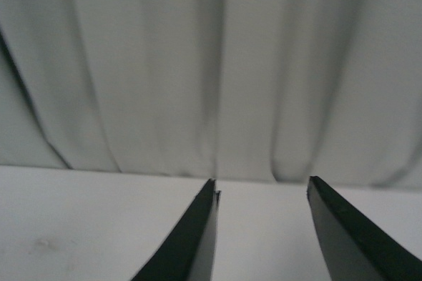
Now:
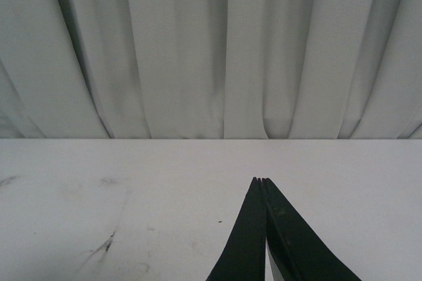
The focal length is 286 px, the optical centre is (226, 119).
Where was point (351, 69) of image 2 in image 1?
[409, 105]
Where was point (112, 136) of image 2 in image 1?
[70, 166]
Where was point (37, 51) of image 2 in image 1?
out of view
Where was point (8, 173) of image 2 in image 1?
out of view
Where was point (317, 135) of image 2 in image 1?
[343, 183]
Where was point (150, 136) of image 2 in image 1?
[119, 170]
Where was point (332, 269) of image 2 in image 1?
on the gripper
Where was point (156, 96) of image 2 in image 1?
[120, 125]
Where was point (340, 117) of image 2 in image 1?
[379, 164]
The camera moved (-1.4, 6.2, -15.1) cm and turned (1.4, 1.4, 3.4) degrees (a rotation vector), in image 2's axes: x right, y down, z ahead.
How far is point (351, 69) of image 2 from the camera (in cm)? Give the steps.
Same point in image 1: (409, 105)
Lens distortion: small
With the camera's turn undone = (409, 105) rotated by (-1.4, -1.4, -3.4) degrees = (398, 102)
Parallax in x = 398 - 351 = 47 px
Pixels from centre = 398 - 226 = 172 px
Depth = (focal length × move right - pixels from centre × move ahead) / parallax = (286 × (-1.4) - 172 × (-15.1)) / 47 = (-400.4 - (-2597.2)) / 47 = 2196.8 / 47 = 46.7 cm
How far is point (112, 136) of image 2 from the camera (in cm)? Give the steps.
Same point in image 1: (70, 166)
Lens distortion: small
With the camera's turn undone = (70, 166) rotated by (-1.4, -1.4, -3.4) degrees = (63, 183)
Parallax in x = 63 - 112 = -49 px
Pixels from centre = 63 - 226 = -163 px
Depth = (focal length × move right - pixels from centre × move ahead) / parallax = (286 × (-1.4) - (-163) × (-15.1)) / (-49) = (-400.4 - 2461.3) / (-49) = -2861.7 / (-49) = 58.4 cm
